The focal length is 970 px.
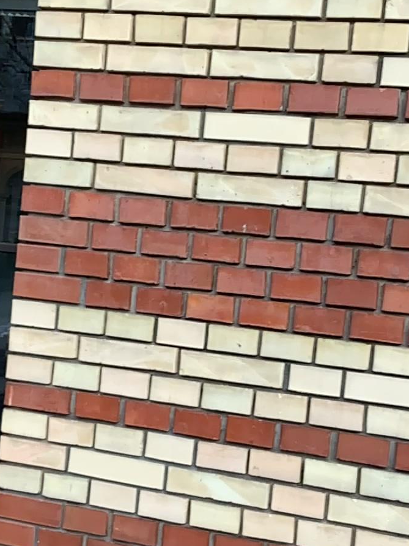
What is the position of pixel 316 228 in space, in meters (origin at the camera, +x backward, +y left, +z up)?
(-2.21, -0.25, 0.10)

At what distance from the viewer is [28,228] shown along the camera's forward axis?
2.41m

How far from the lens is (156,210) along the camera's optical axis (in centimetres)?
231

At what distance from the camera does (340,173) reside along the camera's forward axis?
2.20 meters

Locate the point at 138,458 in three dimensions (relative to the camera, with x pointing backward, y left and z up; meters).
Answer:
(-2.34, 0.16, -0.45)

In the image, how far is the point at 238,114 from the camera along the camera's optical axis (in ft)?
7.40

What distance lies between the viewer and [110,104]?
2.34 metres

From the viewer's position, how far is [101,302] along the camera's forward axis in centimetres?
236

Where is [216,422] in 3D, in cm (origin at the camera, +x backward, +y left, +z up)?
(-228, -3, -35)

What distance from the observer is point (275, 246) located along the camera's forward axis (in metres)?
2.24

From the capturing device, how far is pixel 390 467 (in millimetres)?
2173

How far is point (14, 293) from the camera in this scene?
243 cm

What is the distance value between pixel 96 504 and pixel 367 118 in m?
1.12
